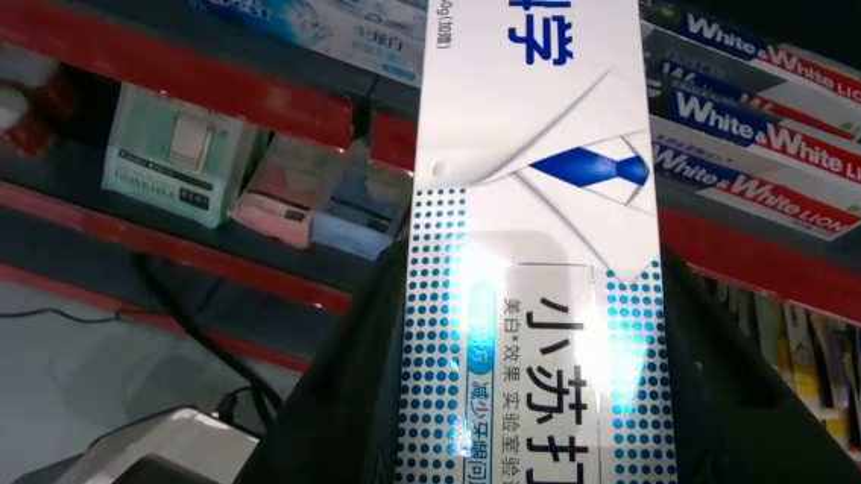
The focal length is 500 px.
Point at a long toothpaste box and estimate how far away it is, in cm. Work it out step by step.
Pixel: (784, 172)
Edges: (750, 211), (783, 118)
Span in the image = √((783 - 750)² + (211 - 118)²) = 99 px
True span ≈ 6.4 cm
Distance from the camera = focal length × true span / span in the image = 500 × 6.4 / 99 = 32.3 cm
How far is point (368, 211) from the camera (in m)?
0.739
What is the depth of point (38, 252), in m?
1.070
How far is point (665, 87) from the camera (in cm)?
32.3
